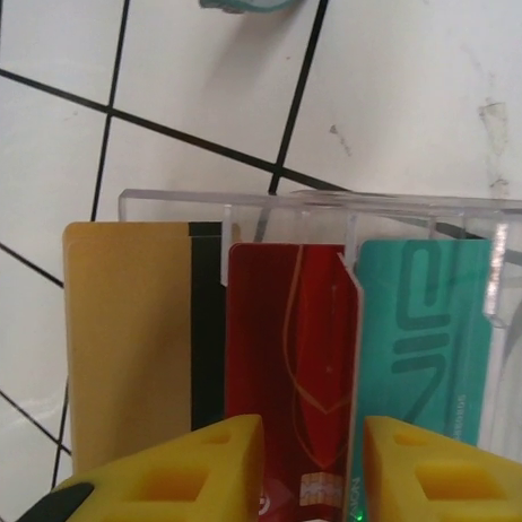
Operator: Which sits closer to the frame's right border: the red card at column 294, row 298 or the teal card at column 425, row 332?
Robot: The teal card.
Operator: Suppose the teal card at column 425, row 332 is dragged straight away from the red card at column 294, row 298. Which way does it move in the camera's view, right or left?
Robot: Right.
